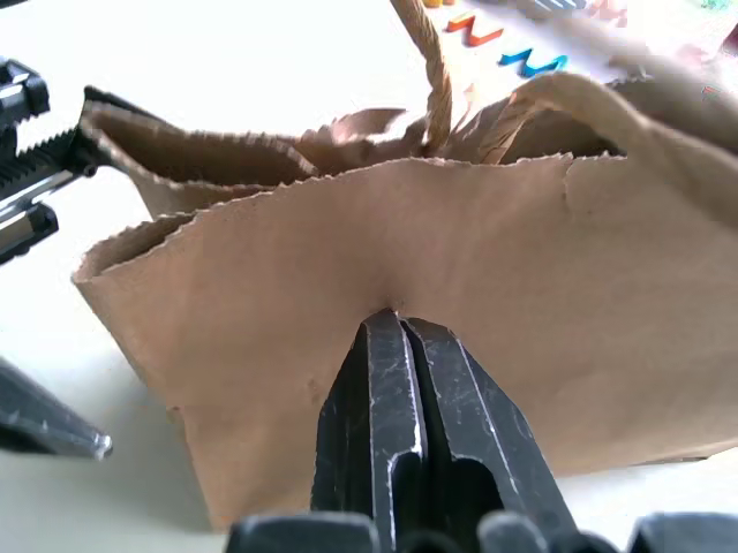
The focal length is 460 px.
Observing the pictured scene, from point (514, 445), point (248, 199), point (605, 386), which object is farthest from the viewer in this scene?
point (605, 386)

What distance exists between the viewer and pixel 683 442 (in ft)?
0.463

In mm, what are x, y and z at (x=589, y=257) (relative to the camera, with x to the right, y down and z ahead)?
(51, -4, 102)

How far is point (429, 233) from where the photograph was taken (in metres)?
0.096

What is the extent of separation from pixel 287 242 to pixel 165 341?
3.4 cm

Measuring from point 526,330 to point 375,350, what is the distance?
0.055 metres

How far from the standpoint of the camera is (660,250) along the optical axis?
101mm

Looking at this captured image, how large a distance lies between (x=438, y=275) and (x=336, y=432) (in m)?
0.049

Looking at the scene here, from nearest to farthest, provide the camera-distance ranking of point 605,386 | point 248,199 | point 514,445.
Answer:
1. point 514,445
2. point 248,199
3. point 605,386

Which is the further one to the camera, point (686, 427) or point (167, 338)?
point (686, 427)

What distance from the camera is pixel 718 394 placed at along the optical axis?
0.128 m

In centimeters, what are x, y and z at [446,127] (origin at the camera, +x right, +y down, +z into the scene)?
(2.0, -3.5, 10.5)

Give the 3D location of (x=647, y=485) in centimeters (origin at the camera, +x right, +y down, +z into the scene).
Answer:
(10.4, 7.7, 16.5)

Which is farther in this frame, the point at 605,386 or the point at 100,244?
the point at 605,386

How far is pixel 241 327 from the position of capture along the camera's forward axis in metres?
0.098

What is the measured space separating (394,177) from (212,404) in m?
0.069

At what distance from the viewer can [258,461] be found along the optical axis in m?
0.124

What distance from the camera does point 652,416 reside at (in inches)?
5.26

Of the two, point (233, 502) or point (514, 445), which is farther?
point (233, 502)

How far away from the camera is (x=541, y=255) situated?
102 millimetres

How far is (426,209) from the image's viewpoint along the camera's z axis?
92mm
